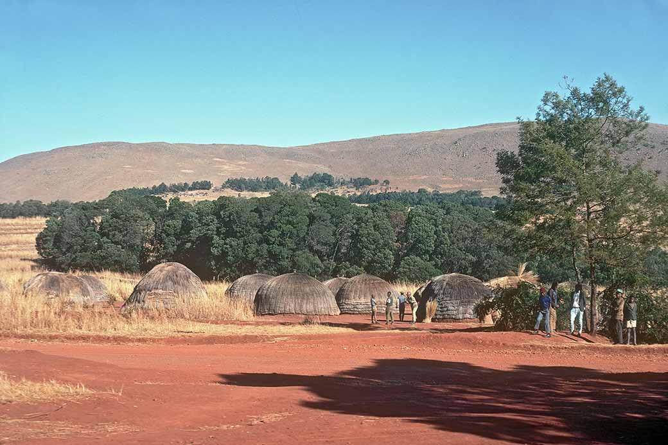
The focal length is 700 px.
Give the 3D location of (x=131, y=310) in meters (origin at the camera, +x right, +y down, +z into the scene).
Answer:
(-7.71, 3.36, 26.52)

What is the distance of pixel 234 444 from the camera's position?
28.0 feet

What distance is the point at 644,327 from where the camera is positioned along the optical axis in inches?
846

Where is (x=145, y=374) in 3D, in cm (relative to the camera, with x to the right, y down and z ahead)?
(-380, 307, 1401)

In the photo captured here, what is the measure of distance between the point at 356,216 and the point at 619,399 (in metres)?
42.6

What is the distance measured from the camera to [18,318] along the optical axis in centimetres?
2291

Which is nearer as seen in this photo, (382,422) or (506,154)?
(382,422)

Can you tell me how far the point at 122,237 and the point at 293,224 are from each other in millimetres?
13862

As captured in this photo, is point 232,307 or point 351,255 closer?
point 232,307

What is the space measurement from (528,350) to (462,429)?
434 inches

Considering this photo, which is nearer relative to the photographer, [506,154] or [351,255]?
[506,154]

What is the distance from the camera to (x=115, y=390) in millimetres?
11922

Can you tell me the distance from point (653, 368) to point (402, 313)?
15.4 meters

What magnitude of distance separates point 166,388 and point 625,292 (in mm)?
15796

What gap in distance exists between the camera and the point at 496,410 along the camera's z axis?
416 inches

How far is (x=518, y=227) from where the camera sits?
74.4 ft

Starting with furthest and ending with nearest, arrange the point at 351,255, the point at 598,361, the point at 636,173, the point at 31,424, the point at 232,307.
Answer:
the point at 351,255, the point at 232,307, the point at 636,173, the point at 598,361, the point at 31,424

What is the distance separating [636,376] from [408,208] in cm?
5602

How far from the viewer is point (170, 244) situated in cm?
5572

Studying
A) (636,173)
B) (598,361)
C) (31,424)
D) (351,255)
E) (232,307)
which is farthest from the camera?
(351,255)

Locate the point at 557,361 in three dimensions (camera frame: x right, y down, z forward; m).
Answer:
(5.70, 3.55, 17.69)

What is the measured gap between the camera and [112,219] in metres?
54.9

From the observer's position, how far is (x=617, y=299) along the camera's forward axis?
808 inches
